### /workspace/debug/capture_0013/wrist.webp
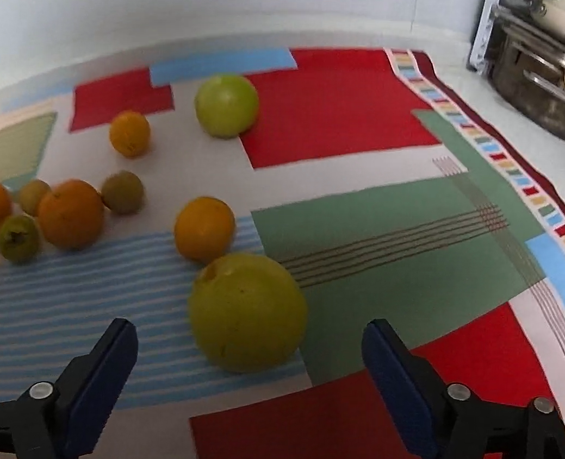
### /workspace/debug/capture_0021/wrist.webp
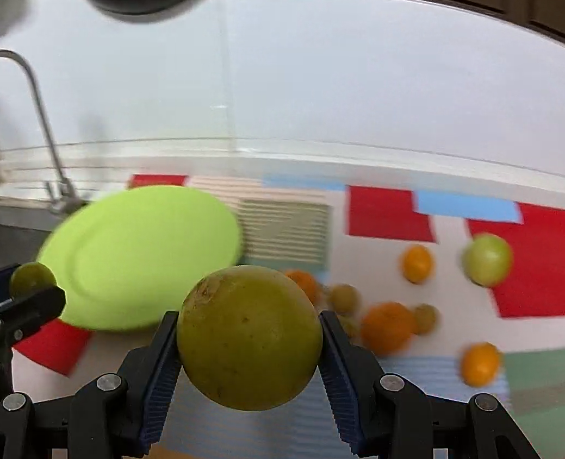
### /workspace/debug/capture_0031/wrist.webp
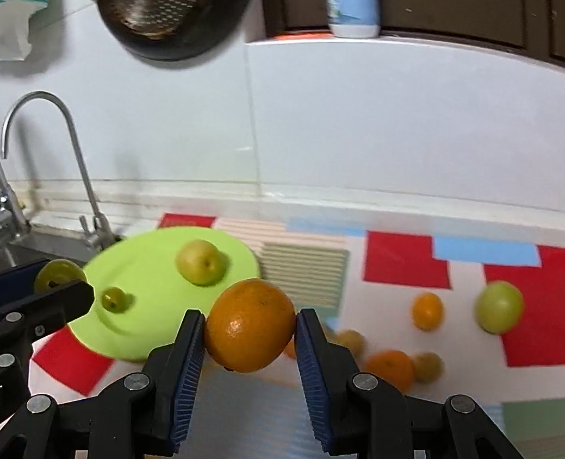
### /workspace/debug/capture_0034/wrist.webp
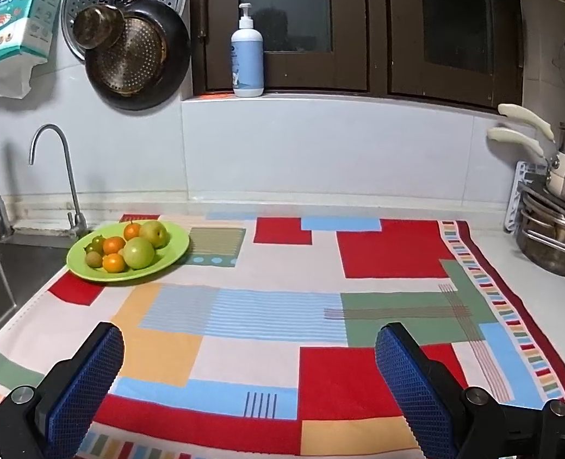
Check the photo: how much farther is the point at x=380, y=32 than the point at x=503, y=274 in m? 0.081 m
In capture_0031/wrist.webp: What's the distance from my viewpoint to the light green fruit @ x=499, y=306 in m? 0.259 m
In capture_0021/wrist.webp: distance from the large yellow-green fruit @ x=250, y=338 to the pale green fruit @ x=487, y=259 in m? 0.276 m
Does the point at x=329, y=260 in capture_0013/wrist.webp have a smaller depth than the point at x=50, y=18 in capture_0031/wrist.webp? Yes
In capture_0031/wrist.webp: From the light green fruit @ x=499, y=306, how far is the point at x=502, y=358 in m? 0.051 m
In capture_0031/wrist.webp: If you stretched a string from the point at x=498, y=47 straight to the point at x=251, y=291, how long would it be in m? 0.449 m
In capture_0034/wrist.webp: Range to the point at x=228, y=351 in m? 0.354 m
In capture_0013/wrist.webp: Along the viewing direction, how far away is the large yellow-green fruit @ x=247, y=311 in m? 0.114 m
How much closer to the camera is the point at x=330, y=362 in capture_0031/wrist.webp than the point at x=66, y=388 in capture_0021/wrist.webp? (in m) 0.117 m
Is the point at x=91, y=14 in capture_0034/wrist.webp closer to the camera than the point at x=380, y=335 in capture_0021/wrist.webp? No
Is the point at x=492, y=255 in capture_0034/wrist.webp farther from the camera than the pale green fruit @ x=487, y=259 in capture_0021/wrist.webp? Yes
